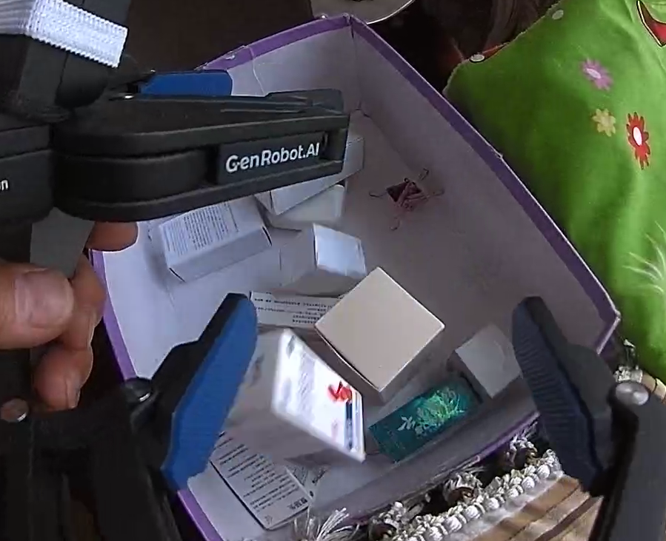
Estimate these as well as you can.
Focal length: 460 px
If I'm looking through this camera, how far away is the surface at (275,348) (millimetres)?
199 mm.
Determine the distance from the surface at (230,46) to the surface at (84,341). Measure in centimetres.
111.0 cm.
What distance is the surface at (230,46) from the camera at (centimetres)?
105.0 cm.
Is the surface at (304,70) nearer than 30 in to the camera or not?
Yes.
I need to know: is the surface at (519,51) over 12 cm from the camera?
Yes.
